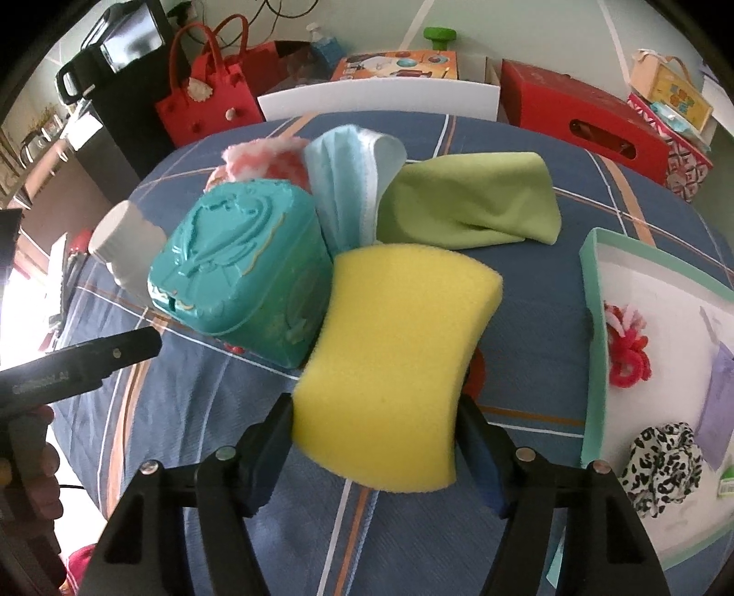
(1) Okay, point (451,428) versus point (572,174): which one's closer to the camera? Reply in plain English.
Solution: Point (451,428) sits closer.
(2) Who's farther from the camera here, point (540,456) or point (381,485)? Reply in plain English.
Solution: I think point (381,485).
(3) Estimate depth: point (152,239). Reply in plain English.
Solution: It's roughly 16.0 cm from the lens.
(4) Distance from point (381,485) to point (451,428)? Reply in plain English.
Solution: That's roughly 3.2 cm.
